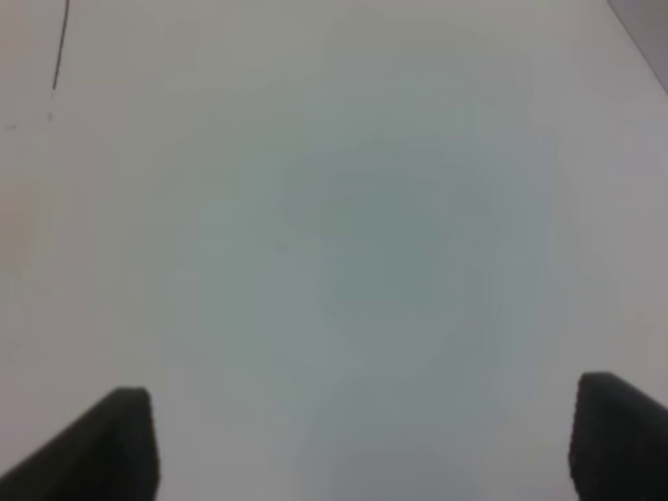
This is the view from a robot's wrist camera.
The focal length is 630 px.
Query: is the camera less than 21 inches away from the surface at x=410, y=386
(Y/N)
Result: Y
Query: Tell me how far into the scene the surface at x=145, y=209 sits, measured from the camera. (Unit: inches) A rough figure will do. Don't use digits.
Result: Eighteen inches
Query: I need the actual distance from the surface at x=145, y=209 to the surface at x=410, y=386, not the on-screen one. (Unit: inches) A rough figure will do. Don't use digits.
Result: Nine inches
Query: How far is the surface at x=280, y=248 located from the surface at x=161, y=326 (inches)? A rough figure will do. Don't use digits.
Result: Four inches
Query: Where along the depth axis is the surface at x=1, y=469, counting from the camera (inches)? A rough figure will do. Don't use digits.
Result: Fourteen inches
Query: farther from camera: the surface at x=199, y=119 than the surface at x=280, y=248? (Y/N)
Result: Y
